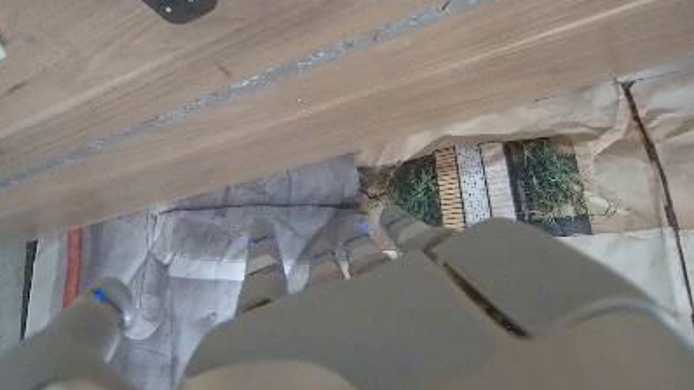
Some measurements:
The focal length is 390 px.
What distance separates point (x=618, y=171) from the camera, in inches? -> 19.6 in.
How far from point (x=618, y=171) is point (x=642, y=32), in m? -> 0.145 m.
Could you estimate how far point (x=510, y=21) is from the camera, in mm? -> 361 mm.
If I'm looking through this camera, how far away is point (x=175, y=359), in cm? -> 64.6 cm.
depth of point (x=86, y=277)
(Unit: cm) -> 74.2 cm.
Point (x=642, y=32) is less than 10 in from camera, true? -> No.
